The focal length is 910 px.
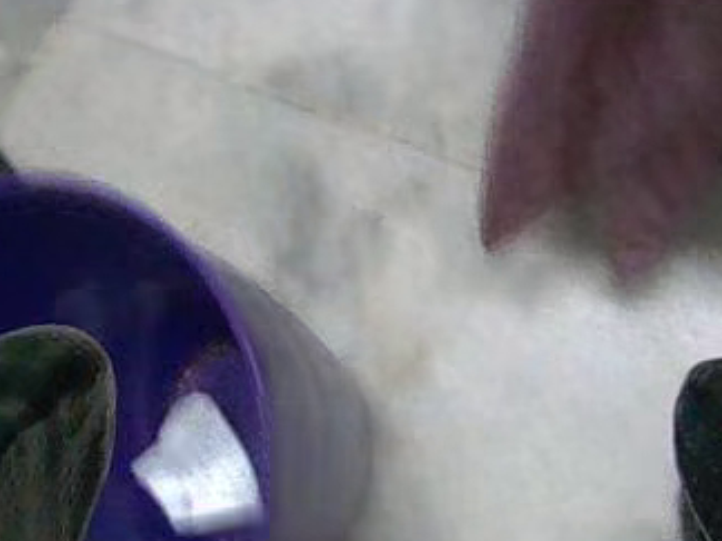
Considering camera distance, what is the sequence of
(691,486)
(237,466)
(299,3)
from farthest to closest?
(299,3), (237,466), (691,486)

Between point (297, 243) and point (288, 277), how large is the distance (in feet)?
0.089

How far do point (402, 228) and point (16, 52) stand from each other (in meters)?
0.418

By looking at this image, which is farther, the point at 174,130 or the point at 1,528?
the point at 174,130

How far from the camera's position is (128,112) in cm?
78.1

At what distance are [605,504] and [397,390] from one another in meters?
0.164

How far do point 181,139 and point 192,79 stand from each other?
0.052 m

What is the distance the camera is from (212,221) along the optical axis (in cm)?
73.5

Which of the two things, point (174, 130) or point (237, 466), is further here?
point (174, 130)

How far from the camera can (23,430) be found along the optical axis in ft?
0.235

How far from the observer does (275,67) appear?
0.742 meters

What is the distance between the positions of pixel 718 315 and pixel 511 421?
154 millimetres

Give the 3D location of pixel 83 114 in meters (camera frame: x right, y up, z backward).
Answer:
(-0.243, 0.135, -0.797)

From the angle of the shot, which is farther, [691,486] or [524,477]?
[524,477]

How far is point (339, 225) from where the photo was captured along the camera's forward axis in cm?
69.8

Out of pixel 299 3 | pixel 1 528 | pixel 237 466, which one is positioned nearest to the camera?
pixel 1 528

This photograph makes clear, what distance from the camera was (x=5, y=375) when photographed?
0.268 feet

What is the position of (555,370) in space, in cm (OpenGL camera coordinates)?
(13.4, -7.0, -62.7)

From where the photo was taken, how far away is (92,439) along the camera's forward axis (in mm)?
93

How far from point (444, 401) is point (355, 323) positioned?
8.9 cm

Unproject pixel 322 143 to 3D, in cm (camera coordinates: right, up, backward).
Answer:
(-3.1, 9.8, -71.5)

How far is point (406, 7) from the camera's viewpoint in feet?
2.322

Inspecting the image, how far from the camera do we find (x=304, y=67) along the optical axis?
0.733 meters
